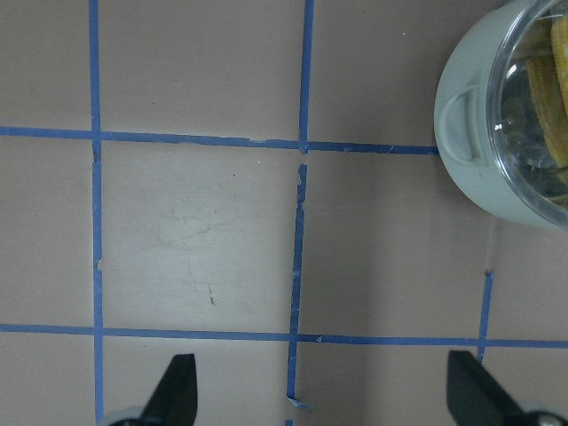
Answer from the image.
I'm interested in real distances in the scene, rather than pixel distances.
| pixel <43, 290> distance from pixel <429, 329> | 479 mm |
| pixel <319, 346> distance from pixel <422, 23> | 404 mm |
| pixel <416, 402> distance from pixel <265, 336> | 216 mm |
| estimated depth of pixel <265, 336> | 513 mm |
